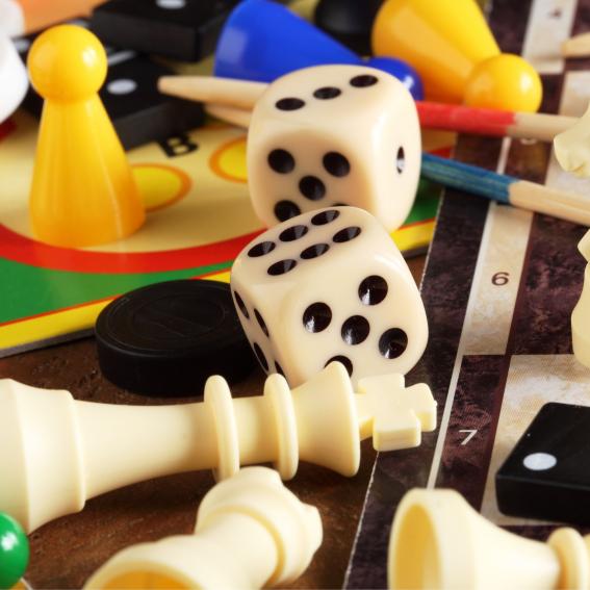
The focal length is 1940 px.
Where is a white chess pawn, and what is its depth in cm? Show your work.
Pixel: (226, 542)
Endpoints: (84, 586), (317, 513)
Size in pixels = sqrt((317 - 84)^2 + (586 - 513)^2) = 244 px
True size ≈ 2.1 cm
Distance from the camera = focal length * true size / size in pixels = 1940 * 2.1 / 244 = 16.7 cm
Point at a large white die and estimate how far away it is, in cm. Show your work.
Pixel: (329, 297)
Endpoints: (233, 265), (427, 332)
Size in pixels = sqrt((427 - 233)^2 + (332 - 265)^2) = 205 px
True size ≈ 2.0 cm
Distance from the camera = focal length * true size / size in pixels = 1940 * 2.0 / 205 = 18.9 cm
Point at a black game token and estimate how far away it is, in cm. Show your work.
Pixel: (173, 338)
Endpoints: (98, 344), (244, 334)
Size in pixels = sqrt((244 - 98)^2 + (344 - 334)^2) = 146 px
True size ≈ 1.5 cm
Distance from the camera = focal length * true size / size in pixels = 1940 * 1.5 / 146 = 19.9 cm
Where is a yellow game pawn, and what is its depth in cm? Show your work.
Pixel: (78, 148)
Endpoints: (63, 25), (91, 244)
Size in pixels = sqrt((91 - 63)^2 + (244 - 25)^2) = 221 px
True size ≈ 2.5 cm
Distance from the camera = focal length * true size / size in pixels = 1940 * 2.5 / 221 = 21.9 cm
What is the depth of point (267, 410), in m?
0.179
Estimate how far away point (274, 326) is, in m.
0.184
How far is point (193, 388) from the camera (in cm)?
19.3
